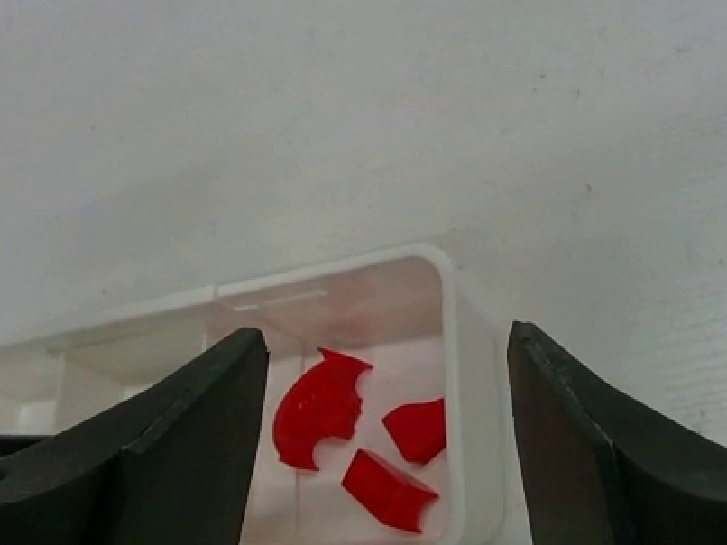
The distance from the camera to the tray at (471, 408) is 22 cm.
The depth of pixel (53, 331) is 32 cm.
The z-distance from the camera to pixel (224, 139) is 40 cm.
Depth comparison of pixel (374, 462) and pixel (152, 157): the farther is pixel (152, 157).
